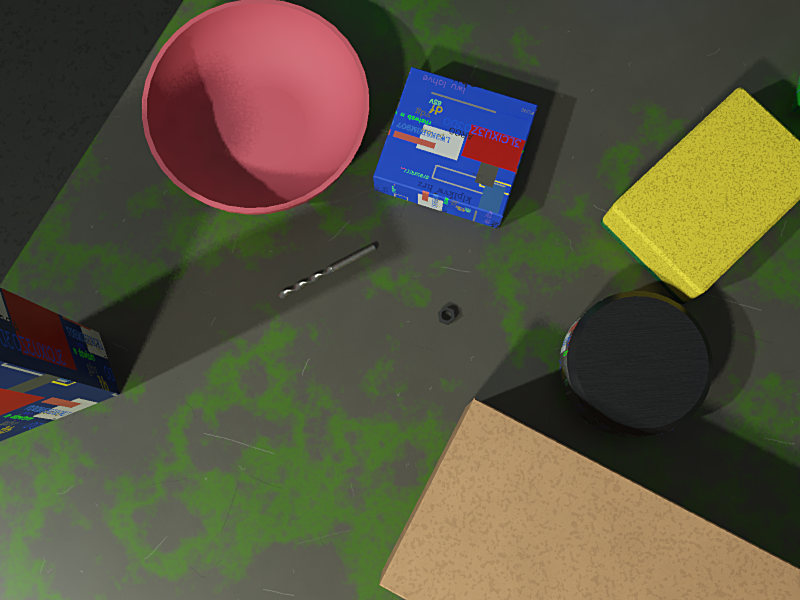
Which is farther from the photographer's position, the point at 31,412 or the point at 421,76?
the point at 421,76

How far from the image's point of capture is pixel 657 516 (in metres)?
0.47

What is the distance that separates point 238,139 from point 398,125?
4.18 inches

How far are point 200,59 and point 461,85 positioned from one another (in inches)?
6.60

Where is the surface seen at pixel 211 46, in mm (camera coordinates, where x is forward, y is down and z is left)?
(574, -162, 120)

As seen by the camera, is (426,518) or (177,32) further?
(177,32)

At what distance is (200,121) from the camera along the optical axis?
1.900 ft

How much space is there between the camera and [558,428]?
548mm

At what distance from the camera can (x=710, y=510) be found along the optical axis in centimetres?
53.8

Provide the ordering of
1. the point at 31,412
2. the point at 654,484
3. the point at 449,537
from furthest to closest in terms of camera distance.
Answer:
1. the point at 654,484
2. the point at 31,412
3. the point at 449,537

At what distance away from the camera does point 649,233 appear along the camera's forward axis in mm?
532

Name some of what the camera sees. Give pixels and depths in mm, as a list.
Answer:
- sponge [709,197]: 537 mm

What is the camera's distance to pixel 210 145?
0.58m

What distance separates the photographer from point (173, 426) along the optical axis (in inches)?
21.60

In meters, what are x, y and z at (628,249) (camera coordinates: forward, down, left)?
(0.563, -0.032, -0.143)

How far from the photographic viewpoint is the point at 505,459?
1.560ft

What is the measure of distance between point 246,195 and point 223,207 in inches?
1.32
